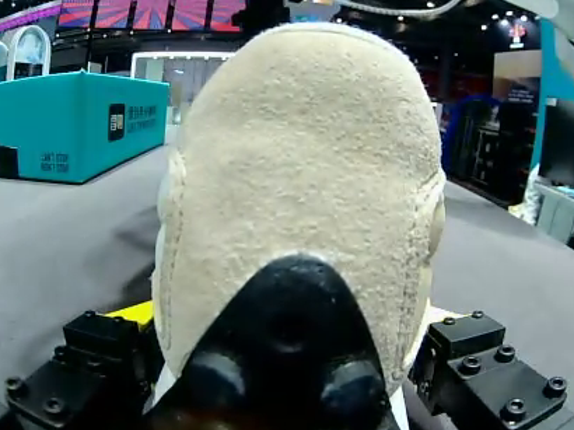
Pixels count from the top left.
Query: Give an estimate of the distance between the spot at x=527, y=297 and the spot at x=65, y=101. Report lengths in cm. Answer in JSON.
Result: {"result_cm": 51}
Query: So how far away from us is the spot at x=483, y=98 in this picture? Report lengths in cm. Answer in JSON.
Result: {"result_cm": 387}
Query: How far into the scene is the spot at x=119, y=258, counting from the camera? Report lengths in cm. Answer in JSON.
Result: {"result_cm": 18}
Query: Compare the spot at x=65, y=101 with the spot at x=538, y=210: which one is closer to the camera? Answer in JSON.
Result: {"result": "spot at x=65, y=101"}
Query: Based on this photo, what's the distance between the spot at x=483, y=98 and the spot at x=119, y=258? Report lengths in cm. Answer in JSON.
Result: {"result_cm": 537}
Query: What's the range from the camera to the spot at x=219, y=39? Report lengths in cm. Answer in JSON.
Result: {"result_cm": 461}
